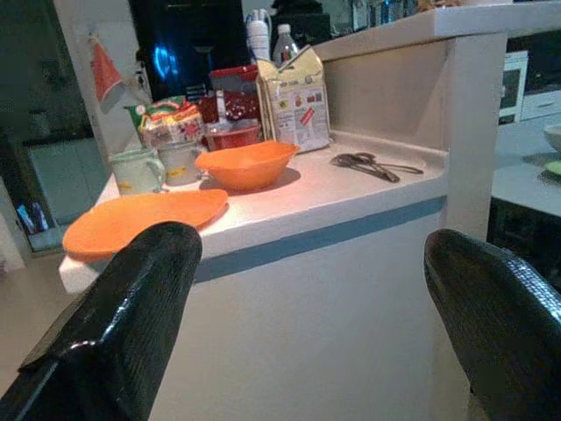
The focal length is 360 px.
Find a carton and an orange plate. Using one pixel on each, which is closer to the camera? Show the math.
Carton: pixel (298, 101), depth: about 80.7 cm
Orange plate: pixel (144, 219), depth: about 52.3 cm
Comparison: 52.3 < 80.7
Closer to the camera: orange plate
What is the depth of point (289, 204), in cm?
53.5
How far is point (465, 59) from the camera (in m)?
0.522
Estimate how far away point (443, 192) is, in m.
0.588
